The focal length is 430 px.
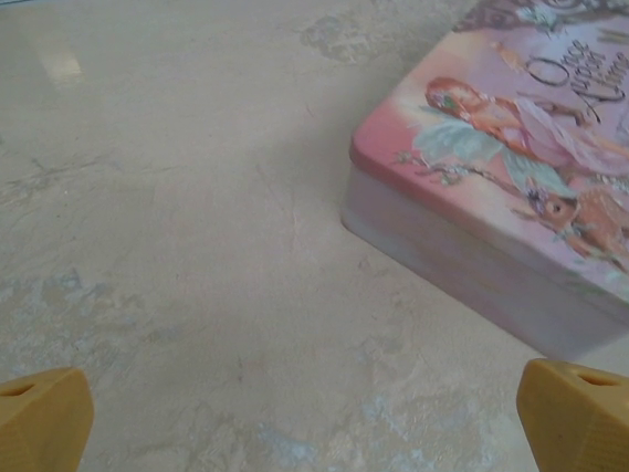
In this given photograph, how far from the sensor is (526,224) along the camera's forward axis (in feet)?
0.710

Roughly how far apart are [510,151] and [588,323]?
0.321 ft

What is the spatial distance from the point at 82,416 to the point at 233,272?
200 millimetres

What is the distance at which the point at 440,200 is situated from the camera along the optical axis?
227mm

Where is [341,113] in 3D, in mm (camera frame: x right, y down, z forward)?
(23, -106, 372)

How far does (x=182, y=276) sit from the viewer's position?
0.937 ft

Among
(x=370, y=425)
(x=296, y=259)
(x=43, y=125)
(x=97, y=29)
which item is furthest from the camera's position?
(x=97, y=29)

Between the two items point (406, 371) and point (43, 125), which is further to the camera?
point (43, 125)

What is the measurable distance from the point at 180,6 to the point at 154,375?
0.384 meters

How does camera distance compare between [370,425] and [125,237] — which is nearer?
[370,425]

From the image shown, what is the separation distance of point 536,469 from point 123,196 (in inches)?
12.45

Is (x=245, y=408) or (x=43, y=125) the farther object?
(x=43, y=125)

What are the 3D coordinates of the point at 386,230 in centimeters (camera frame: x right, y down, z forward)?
(4.6, -0.4, 28.1)

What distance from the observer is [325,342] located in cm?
26.9

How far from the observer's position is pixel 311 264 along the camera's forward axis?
0.970ft

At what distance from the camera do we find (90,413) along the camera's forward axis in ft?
0.309

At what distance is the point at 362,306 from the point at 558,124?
0.161 meters

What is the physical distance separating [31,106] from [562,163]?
1.341 ft

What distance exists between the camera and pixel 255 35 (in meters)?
0.423

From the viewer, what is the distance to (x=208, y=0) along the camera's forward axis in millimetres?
452

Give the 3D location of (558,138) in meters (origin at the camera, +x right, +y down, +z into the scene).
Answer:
(0.140, -0.056, 0.250)

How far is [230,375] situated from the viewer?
0.837 feet

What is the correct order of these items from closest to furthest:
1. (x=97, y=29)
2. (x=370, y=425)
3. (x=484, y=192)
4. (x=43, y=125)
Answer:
(x=484, y=192)
(x=370, y=425)
(x=43, y=125)
(x=97, y=29)
